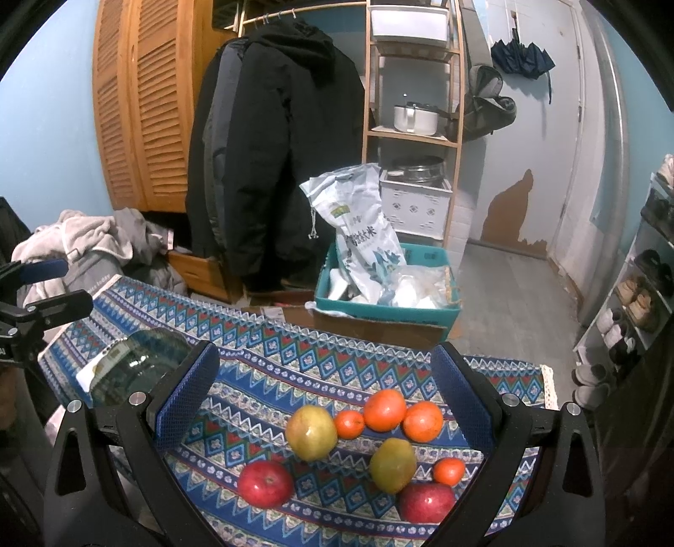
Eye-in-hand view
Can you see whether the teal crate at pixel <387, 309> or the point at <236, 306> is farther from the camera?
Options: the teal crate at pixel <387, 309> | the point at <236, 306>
the point at <236, 306>
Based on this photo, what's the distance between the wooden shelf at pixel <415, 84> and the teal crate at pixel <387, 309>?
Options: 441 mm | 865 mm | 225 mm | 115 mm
865 mm
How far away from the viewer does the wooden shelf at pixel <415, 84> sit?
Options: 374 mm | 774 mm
774 mm
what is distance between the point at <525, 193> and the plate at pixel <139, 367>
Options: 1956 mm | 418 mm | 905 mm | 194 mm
1956 mm
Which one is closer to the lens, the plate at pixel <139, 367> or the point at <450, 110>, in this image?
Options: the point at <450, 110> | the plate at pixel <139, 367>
the plate at pixel <139, 367>
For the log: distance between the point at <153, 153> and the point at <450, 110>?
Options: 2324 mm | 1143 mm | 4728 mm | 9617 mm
1143 mm
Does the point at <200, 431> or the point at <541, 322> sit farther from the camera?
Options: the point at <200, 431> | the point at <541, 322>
the point at <541, 322>
